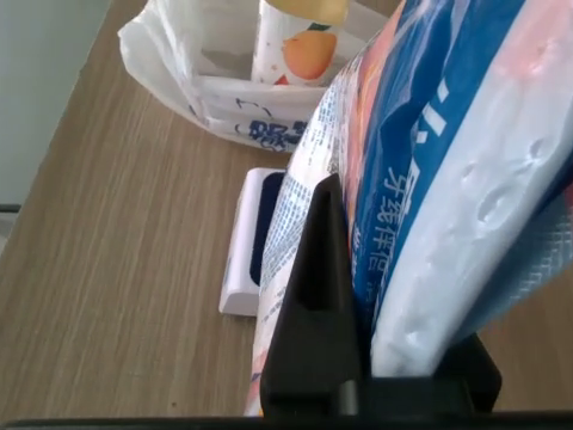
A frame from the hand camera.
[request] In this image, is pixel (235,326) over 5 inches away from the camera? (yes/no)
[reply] yes
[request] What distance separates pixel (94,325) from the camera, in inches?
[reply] around 11.0 inches
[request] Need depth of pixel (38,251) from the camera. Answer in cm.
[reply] around 29.4 centimetres
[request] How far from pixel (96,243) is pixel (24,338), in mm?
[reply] around 76 millimetres
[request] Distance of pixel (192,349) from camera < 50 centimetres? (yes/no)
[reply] yes
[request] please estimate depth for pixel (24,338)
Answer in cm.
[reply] around 26.7 centimetres
